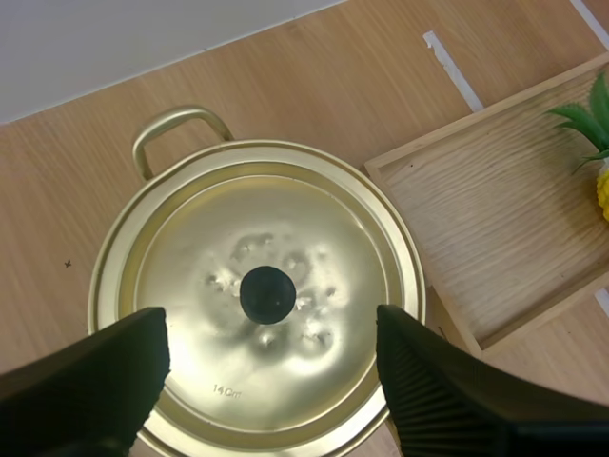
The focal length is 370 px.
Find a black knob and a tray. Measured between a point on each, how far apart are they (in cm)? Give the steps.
Black knob: pixel (267, 293), depth ~ 16.7 cm
Tray: pixel (495, 210), depth ~ 28.9 cm
Difference in the image plane ~ 17.0 cm
Depth difference = 28.9 - 16.7 = 12.2 cm
Straight-line distance = sqrt(difference in the image plane**2 + depth difference**2) = sqrt(17.0**2 + 12.2**2) = 20.9 cm
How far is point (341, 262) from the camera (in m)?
0.200
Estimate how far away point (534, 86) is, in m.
0.306
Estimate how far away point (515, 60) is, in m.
0.337
